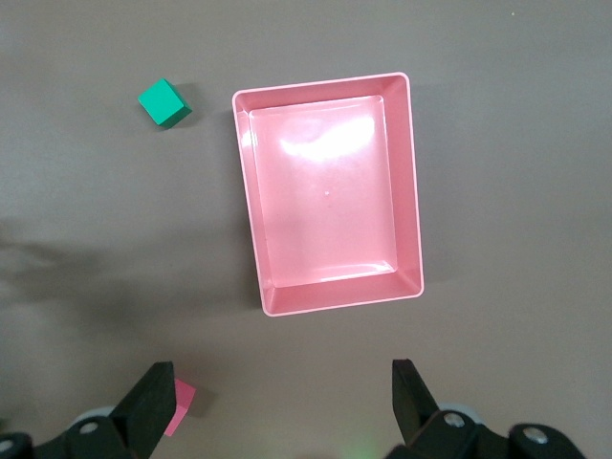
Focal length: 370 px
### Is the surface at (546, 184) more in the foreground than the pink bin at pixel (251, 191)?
no

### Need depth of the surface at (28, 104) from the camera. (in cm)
roughly 57.1 cm

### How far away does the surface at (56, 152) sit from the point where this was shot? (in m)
roughly 0.585 m

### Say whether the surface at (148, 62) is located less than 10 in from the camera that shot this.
no

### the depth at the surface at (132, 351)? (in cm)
roughly 64.9 cm

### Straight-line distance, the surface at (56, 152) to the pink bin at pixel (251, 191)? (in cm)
roughly 32.9 cm

